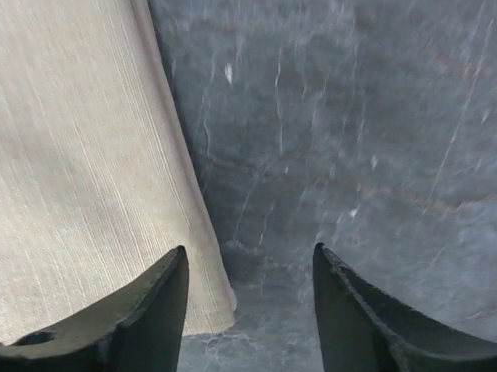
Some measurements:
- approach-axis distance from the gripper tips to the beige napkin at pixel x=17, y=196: 2 cm
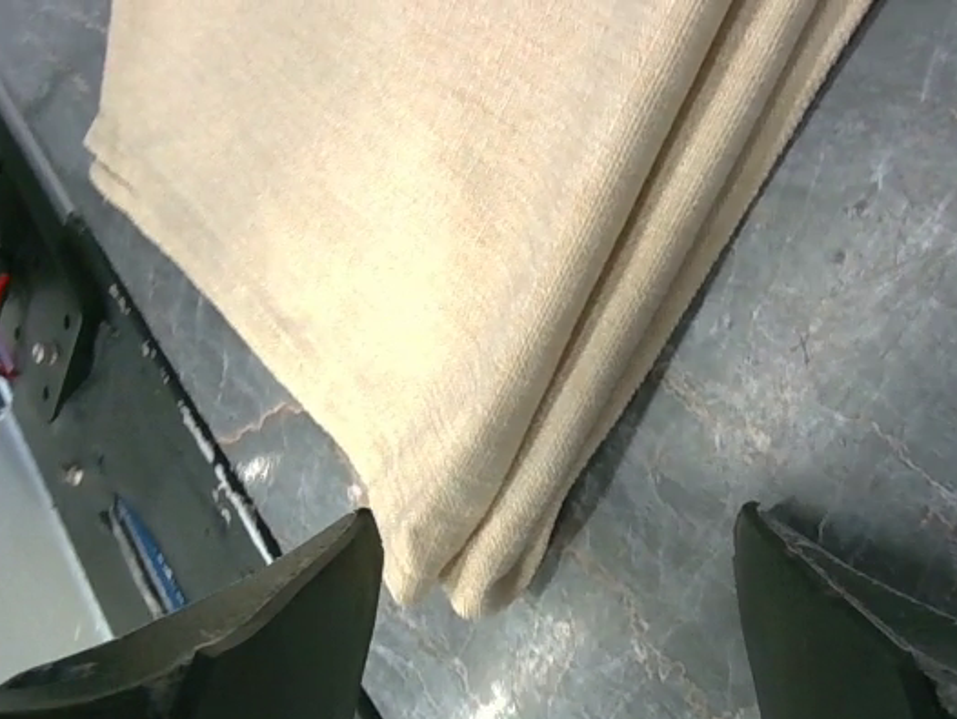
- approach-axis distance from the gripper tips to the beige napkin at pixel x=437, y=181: 9 cm
